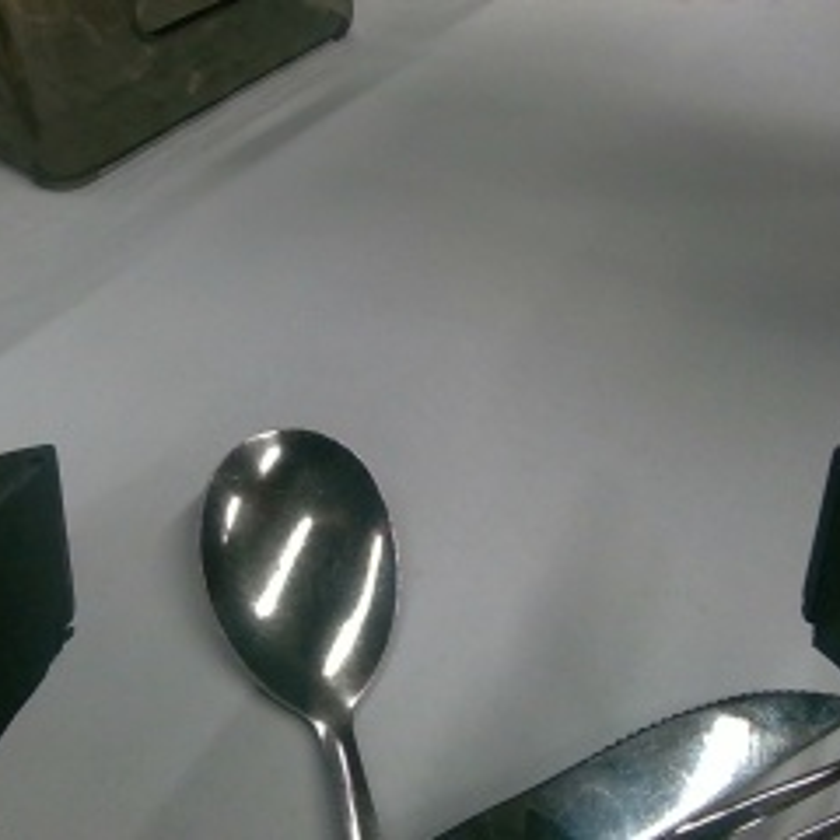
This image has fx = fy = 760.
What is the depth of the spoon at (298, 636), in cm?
13.3
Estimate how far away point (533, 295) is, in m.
0.205
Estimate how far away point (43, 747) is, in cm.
12.0
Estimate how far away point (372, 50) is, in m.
0.288
